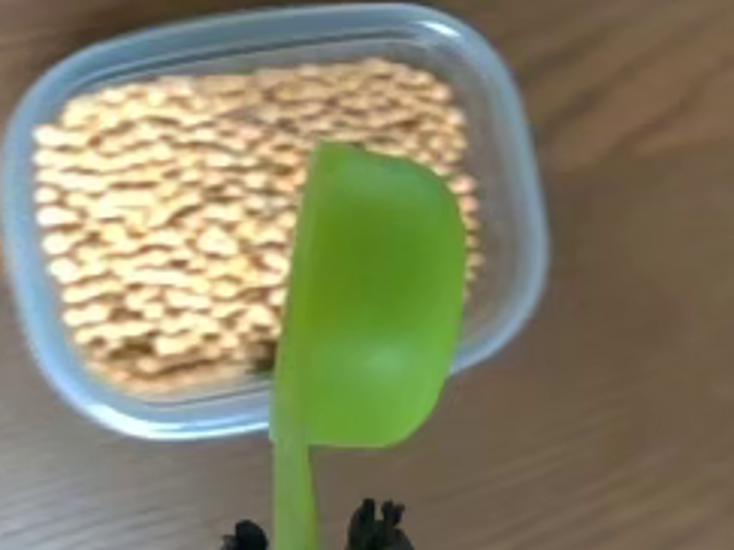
**Question:** Who is nearer to the camera, the point at (x=391, y=270) or the point at (x=234, y=412)?
a. the point at (x=391, y=270) b. the point at (x=234, y=412)
**Answer:** a

**Question:** What is the Euclidean distance between the point at (x=43, y=134) and the point at (x=403, y=312)?
a. 18.1 centimeters b. 11.3 centimeters
**Answer:** a

**Question:** quick check: the point at (x=403, y=312) or the point at (x=569, y=95) closer to cam?
a. the point at (x=569, y=95) b. the point at (x=403, y=312)
**Answer:** b

**Question:** How far away from the viewer does the point at (x=43, y=134) sit?
a. 7.1 centimeters b. 13.9 centimeters c. 3.6 centimeters d. 27.1 centimeters
**Answer:** d

